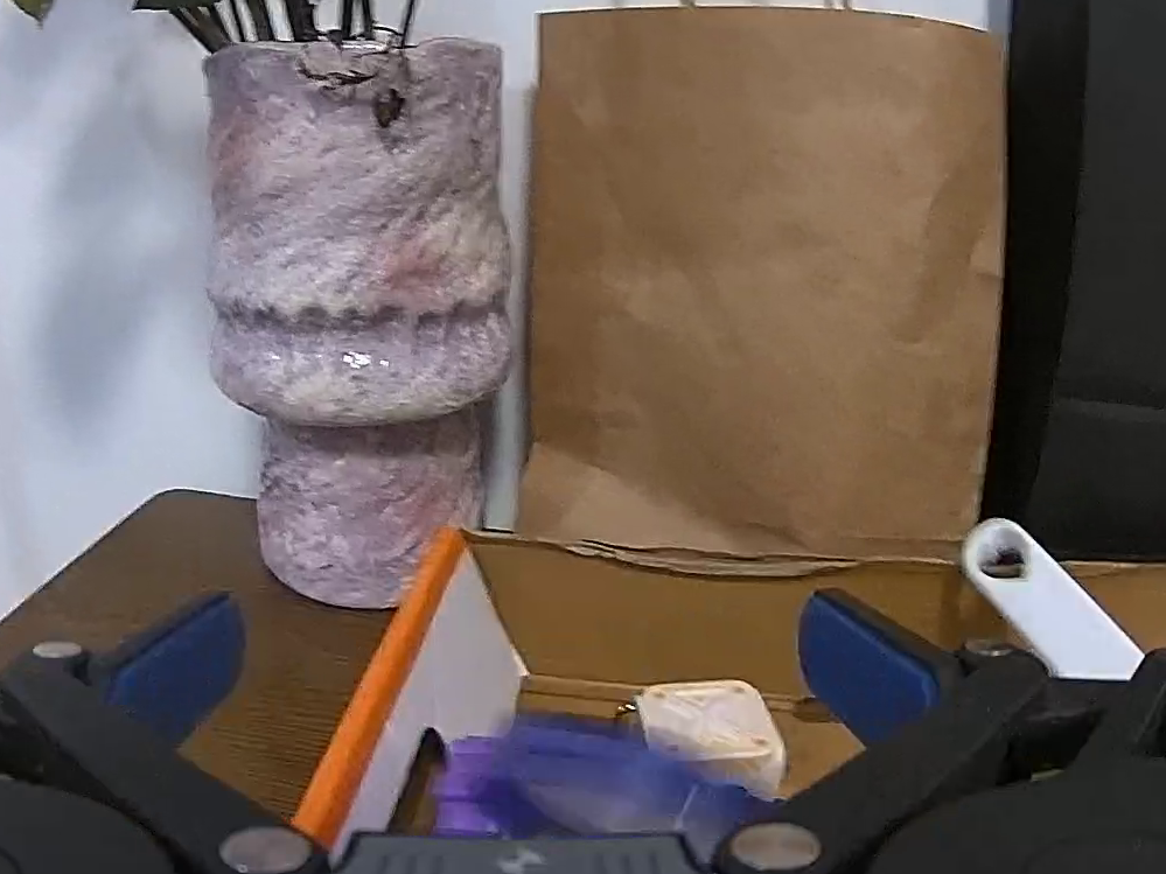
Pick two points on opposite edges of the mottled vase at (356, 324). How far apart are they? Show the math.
Real span ≈ 12.4 cm
Edges: (214, 326), (508, 322)
Apparent span = √((508 - 214)² + (326 - 322)²) = 294 px
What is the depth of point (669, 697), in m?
0.273
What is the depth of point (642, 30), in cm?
34.9
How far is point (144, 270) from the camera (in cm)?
48.0
